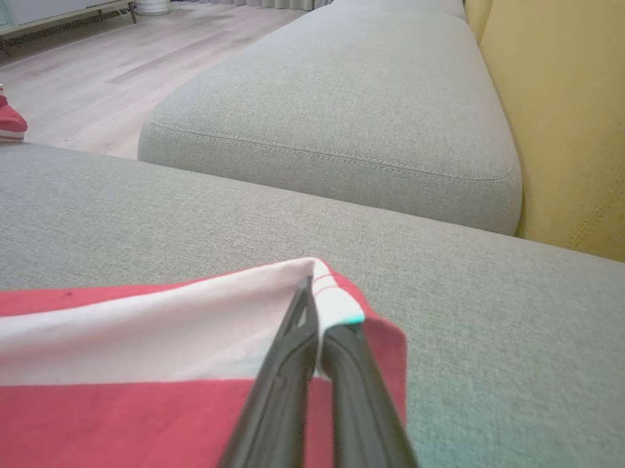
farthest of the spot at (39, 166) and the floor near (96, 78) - The floor near (96, 78).
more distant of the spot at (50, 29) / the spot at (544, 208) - The spot at (50, 29).
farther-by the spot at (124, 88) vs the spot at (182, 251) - 130.7 cm.
